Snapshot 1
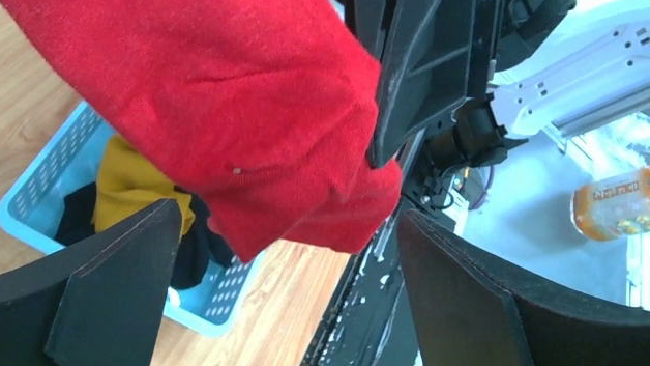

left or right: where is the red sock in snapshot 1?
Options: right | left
left
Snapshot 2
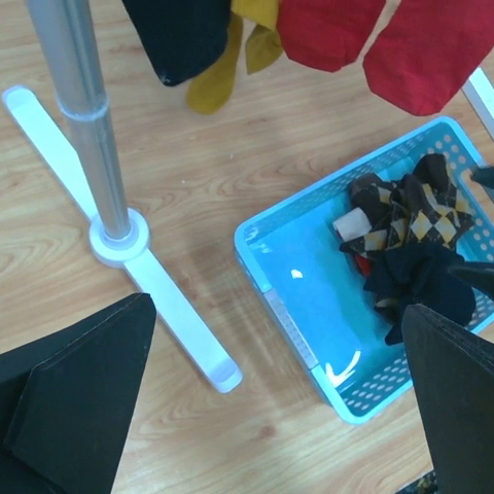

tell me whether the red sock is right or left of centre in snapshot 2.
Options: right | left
right
